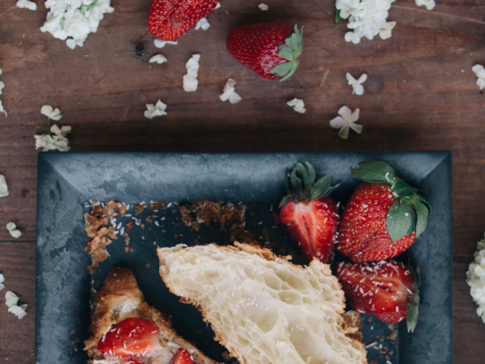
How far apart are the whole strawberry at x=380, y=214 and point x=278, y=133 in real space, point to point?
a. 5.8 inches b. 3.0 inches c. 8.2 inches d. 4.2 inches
b
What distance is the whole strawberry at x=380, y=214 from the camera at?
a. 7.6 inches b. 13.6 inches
b
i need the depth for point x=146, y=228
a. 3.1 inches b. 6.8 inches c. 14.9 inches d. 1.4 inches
c
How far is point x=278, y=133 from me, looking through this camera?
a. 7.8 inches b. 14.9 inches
b
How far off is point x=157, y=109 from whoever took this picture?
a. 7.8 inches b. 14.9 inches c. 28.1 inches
b
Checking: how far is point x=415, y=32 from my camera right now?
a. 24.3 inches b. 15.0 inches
b
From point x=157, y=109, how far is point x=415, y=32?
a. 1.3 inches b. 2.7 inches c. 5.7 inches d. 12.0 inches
c
